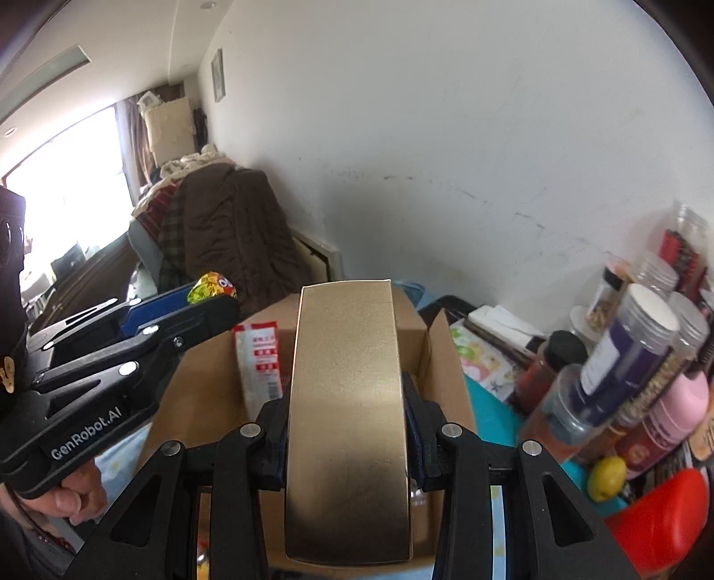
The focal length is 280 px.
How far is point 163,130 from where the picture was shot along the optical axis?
1.81 metres

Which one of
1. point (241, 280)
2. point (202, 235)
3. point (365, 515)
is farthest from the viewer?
point (241, 280)

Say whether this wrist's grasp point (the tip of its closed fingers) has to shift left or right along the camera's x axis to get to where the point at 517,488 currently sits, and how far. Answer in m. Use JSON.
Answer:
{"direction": "right", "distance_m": 0.046}

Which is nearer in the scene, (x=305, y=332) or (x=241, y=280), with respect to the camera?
(x=305, y=332)

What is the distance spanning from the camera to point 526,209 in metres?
0.33

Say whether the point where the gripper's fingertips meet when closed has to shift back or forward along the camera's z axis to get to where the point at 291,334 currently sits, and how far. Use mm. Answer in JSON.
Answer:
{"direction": "forward", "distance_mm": 181}

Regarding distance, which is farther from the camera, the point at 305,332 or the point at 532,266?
the point at 532,266

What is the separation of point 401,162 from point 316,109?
364mm

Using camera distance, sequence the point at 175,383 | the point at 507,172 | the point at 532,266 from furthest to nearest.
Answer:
the point at 532,266 > the point at 507,172 > the point at 175,383

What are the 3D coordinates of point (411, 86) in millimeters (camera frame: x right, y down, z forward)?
(110, -405, 383)

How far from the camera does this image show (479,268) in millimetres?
457

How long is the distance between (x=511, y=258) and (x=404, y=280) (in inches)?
11.61

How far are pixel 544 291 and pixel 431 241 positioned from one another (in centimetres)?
25.1

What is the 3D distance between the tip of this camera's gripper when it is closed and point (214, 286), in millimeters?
86

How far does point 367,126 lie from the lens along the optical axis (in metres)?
0.53

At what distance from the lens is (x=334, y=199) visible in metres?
0.76

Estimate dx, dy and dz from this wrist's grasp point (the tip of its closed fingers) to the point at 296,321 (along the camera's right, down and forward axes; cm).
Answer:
(-6.8, -1.7, 19.6)

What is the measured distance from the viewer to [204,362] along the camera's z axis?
25.9 cm

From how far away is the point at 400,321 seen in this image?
0.32 metres

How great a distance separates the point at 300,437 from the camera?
75 mm

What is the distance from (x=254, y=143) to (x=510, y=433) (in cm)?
144.2

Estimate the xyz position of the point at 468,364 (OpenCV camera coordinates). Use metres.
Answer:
(0.170, 0.087, 0.371)

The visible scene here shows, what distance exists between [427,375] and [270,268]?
0.66 meters

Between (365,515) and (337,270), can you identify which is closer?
(365,515)

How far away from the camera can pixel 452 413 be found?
203 millimetres

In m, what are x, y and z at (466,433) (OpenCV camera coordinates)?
(0.035, 0.040, 0.073)

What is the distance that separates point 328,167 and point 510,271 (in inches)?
22.57
